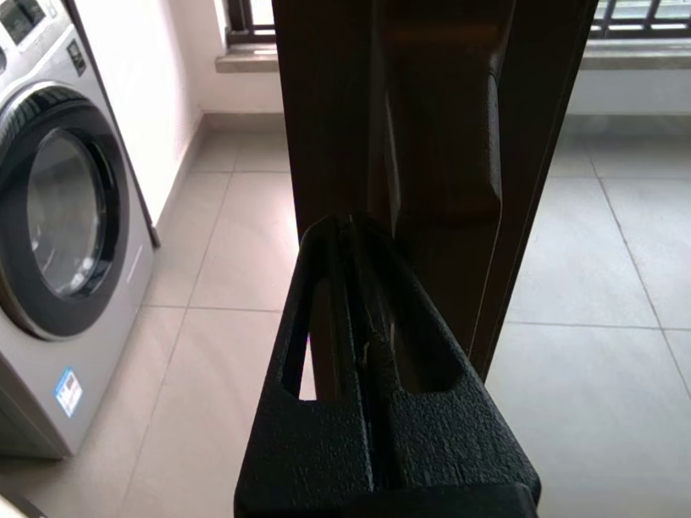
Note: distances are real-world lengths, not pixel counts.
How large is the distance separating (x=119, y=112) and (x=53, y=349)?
2.084ft

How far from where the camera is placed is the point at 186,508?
1.023 metres

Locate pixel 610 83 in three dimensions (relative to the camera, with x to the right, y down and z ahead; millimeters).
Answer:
(784, -524, 1667)

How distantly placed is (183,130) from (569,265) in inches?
48.96

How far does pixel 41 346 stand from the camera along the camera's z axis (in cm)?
100.2

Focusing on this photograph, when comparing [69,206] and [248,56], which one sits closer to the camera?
[69,206]

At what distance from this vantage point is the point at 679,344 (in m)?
1.214

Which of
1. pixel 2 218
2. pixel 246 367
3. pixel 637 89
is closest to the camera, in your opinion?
pixel 2 218

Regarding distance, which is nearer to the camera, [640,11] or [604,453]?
[604,453]

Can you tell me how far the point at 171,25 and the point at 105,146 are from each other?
27.75 inches

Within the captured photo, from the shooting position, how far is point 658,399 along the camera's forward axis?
3.718 feet

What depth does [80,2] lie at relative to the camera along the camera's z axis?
1139 millimetres

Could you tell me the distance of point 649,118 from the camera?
5.535 feet

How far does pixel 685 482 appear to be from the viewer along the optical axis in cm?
103.5

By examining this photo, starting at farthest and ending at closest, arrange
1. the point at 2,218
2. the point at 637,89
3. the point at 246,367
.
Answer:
the point at 637,89
the point at 246,367
the point at 2,218

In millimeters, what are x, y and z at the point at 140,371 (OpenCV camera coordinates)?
(-465, 251, 1204)

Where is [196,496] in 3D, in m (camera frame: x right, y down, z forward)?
(-0.289, 0.455, 1.036)

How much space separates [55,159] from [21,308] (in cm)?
30.6

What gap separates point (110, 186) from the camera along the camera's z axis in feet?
3.941

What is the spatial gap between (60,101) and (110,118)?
9.19 inches

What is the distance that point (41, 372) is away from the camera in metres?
1.010

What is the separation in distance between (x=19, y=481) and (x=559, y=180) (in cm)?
150.5

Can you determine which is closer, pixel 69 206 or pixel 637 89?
pixel 69 206
